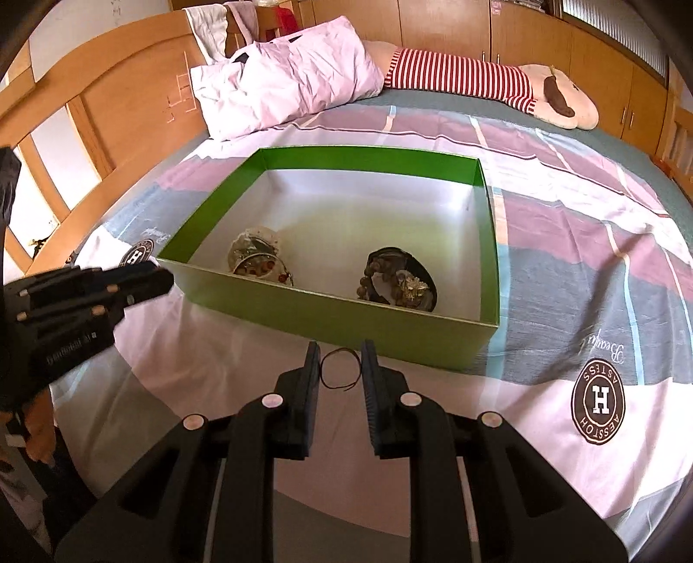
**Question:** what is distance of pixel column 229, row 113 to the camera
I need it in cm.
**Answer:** 52.6

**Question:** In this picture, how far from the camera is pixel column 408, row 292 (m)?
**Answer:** 0.206

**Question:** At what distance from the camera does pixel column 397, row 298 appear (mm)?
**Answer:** 202

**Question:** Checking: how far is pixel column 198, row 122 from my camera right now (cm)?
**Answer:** 59.0

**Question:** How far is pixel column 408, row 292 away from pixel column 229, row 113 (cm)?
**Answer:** 63.4

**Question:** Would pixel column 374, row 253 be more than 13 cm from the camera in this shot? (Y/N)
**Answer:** Y

